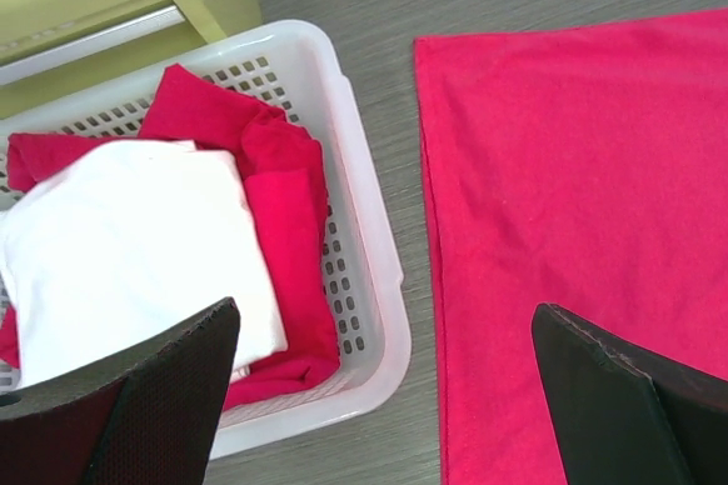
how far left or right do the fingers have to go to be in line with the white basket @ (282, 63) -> 0.079 meters to the left
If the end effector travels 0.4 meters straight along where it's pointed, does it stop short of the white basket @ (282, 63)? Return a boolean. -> false
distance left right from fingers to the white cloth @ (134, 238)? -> 0.180 meters to the left
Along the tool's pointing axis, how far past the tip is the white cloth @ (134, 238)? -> 0.144 meters
